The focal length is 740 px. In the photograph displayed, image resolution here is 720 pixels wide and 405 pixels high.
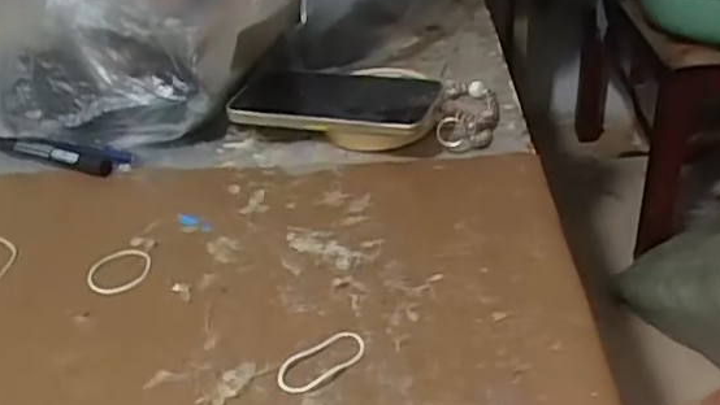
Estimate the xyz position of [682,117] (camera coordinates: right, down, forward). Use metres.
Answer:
(0.551, -0.145, 1.251)

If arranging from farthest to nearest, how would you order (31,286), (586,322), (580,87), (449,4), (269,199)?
(580,87) > (449,4) > (269,199) > (31,286) > (586,322)

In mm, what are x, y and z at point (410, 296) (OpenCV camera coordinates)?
(29, 55, 429)

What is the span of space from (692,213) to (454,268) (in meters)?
1.22

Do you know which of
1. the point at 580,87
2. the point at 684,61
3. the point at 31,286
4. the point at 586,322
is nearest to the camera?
the point at 586,322

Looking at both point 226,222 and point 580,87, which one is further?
point 580,87

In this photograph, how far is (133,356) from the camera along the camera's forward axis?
0.42 meters

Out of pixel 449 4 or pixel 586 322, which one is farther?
pixel 449 4

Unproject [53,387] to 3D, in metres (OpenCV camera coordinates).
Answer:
(-0.163, 0.099, 0.402)

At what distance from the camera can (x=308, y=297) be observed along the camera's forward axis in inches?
17.16

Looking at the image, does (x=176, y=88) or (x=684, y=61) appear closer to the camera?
(x=176, y=88)

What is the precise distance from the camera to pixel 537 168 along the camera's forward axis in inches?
20.37

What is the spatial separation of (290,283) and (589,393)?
182 mm

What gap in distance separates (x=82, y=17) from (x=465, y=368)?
15.05 inches

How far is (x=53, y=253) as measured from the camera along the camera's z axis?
49.4 cm

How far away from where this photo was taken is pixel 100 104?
56.9 centimetres

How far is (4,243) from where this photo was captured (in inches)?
20.18

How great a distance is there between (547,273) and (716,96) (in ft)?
2.95

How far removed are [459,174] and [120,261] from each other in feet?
0.78

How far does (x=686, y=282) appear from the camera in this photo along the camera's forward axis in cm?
121.8

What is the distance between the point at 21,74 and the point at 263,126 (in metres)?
0.19

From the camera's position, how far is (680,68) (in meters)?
1.16

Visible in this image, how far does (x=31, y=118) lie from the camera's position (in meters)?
0.57
